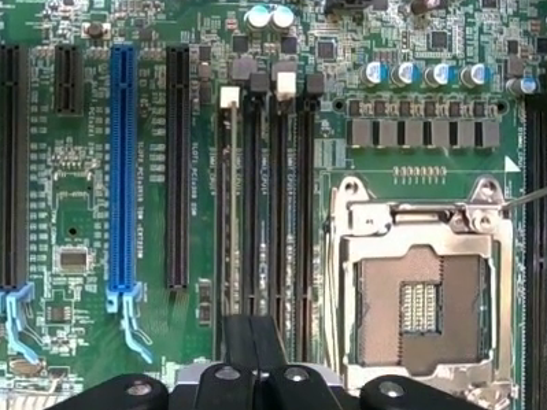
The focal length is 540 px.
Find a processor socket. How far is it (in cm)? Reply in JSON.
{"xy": [417, 306], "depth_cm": 21.4}
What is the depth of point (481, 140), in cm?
21.1
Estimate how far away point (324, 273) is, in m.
0.212
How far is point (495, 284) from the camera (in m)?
0.216
